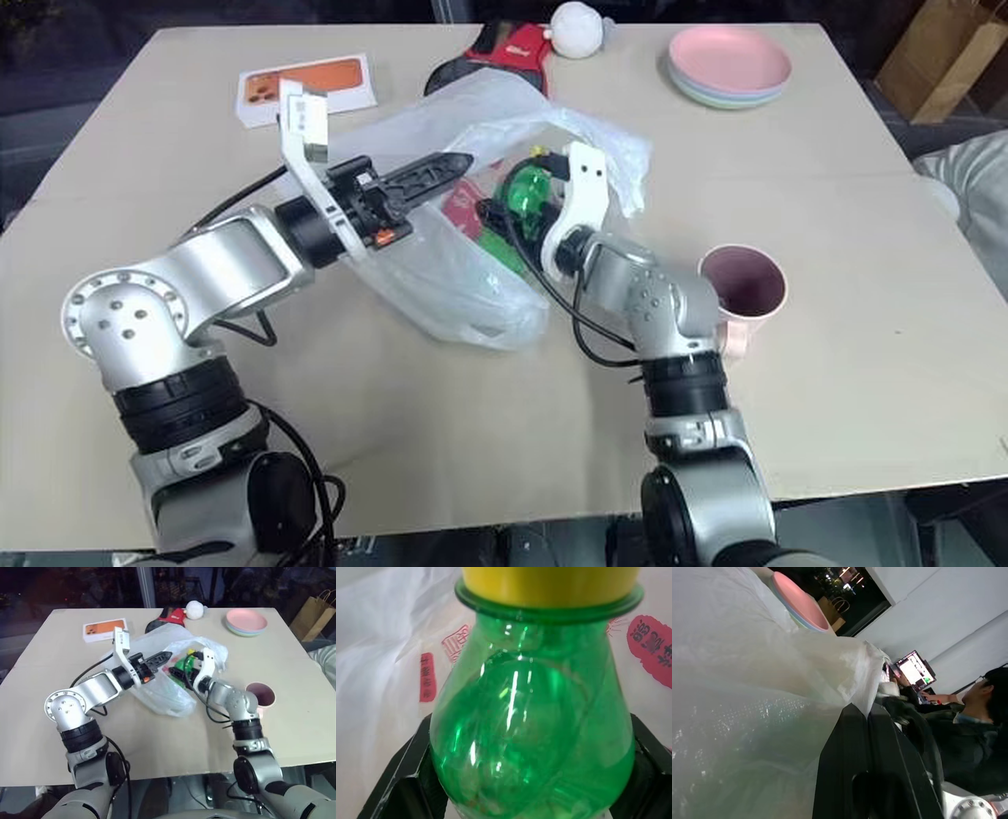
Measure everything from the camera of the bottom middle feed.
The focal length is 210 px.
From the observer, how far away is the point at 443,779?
0.064 meters

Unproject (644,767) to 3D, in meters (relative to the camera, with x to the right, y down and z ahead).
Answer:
(0.046, 0.024, 0.065)

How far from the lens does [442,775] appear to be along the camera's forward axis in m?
0.064

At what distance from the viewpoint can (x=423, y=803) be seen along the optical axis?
2.62 inches

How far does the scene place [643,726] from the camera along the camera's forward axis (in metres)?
0.074

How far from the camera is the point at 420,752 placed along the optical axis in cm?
6.5

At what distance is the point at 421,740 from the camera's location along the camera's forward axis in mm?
70

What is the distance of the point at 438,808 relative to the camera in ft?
0.226

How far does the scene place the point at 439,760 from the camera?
67 mm

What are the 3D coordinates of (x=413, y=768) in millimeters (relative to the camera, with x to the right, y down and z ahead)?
(-26, 23, 62)

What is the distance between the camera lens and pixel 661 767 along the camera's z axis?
0.199 feet

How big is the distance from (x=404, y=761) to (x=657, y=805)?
0.079 metres

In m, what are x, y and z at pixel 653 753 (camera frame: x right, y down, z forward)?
(0.048, 0.019, 0.065)
